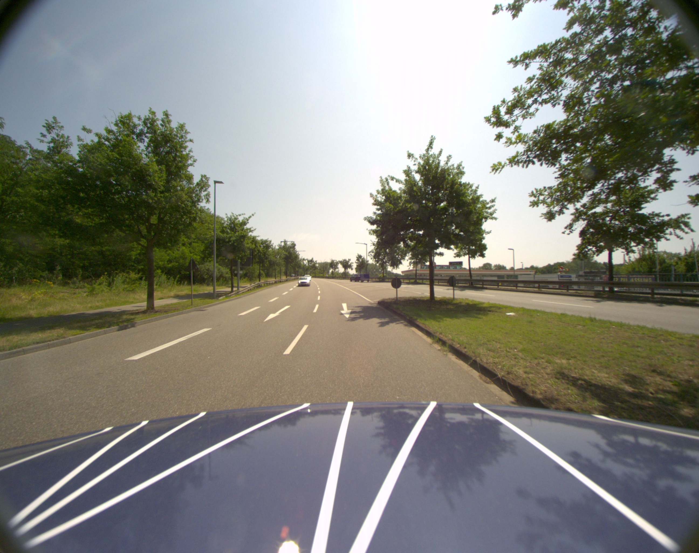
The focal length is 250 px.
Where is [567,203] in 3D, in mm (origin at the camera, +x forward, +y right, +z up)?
(3655, 3224, 1127)

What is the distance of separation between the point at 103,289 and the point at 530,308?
1045 inches

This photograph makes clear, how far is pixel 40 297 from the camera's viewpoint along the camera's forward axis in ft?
47.2

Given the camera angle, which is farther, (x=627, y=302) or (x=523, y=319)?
(x=627, y=302)

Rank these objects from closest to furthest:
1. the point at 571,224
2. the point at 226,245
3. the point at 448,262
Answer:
1. the point at 571,224
2. the point at 226,245
3. the point at 448,262

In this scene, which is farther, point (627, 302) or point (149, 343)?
point (627, 302)

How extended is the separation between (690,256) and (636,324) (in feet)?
127

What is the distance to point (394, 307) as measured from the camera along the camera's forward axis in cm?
1131

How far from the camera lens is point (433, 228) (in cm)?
1212

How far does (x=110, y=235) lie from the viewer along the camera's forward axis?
11.3 metres

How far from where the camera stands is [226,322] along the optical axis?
990 cm

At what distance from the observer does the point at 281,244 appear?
164ft

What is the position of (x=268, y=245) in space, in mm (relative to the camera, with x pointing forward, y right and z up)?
(34363, -11543, 4671)

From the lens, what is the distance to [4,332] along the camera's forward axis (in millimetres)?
8076

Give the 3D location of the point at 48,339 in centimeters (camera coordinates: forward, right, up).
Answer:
(708, -872, -173)

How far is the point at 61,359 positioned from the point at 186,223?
739 centimetres

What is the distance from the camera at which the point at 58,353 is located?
6434mm

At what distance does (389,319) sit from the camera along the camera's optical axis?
9207 mm

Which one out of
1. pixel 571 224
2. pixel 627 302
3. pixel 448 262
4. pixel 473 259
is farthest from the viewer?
pixel 448 262

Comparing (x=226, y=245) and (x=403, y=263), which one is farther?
(x=403, y=263)

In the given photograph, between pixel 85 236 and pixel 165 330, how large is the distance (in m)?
5.51

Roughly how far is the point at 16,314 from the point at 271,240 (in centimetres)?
2484

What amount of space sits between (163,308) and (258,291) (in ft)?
42.9
